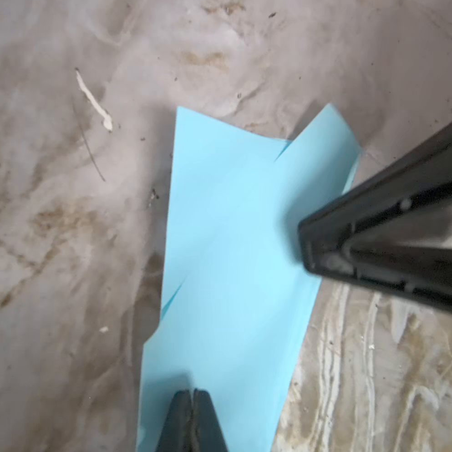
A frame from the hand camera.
Aiming the end effector at the small white scrap at pixel 101,111 requires, in the camera image, a move up.
In the gripper's forward direction, the gap from the tips to the small white scrap at pixel 101,111 measures 1.6 inches.
Aligning the TCP with the small white scrap at pixel 101,111 requires a shift to the left.
In my own camera frame, to point at the light blue paper at pixel 241,292 I have to go up.
